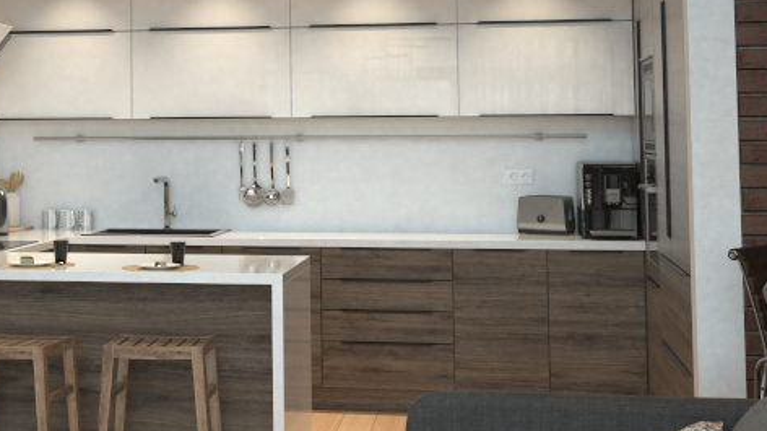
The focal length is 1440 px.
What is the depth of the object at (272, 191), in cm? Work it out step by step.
Opposite edges: (268, 142), (267, 204)
Physical size ≈ 34.0 cm
Apparent size = √((268 - 267)² + (204 - 142)²) = 62 px
Depth = focal length × physical size / apparent size = 1440 × 34.0 / 62 = 789.7 cm
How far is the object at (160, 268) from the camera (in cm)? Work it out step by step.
Opposite edges: (123, 267), (197, 268)
Physical size ≈ 29.2 cm
Apparent size = √((197 - 123)² + (268 - 267)²) = 74 px
Depth = focal length × physical size / apparent size = 1440 × 29.2 / 74 = 568.2 cm
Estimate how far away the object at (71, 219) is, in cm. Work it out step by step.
Opposite edges: (42, 221), (93, 220)
Physical size ≈ 28.4 cm
Apparent size = √((93 - 42)² + (221 - 220)²) = 51 px
Depth = focal length × physical size / apparent size = 1440 × 28.4 / 51 = 801.9 cm
